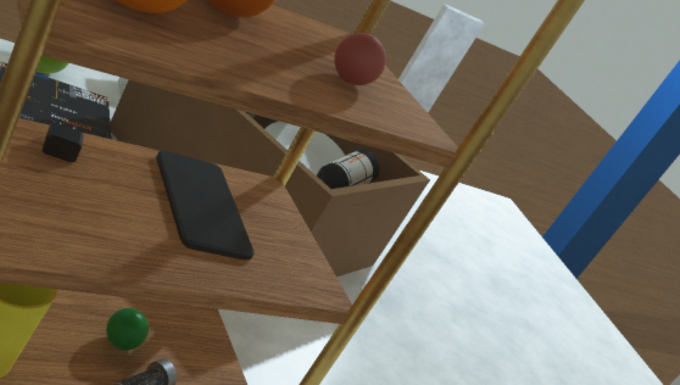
Input: Which object, the bottle at pixel (x=350, y=169) or the point at (x=105, y=283), has more distance to the camera?
a. the bottle at pixel (x=350, y=169)
b. the point at (x=105, y=283)
Output: a
Input: Estimate the distance from the camera to the phone at pixel (x=204, y=206).
a. 8 inches
b. 30 inches
c. 15 inches
Output: b
Input: From the camera, how far is the ball at pixel (x=127, y=329)?
a. 65 inches
b. 45 inches
c. 31 inches
Output: c
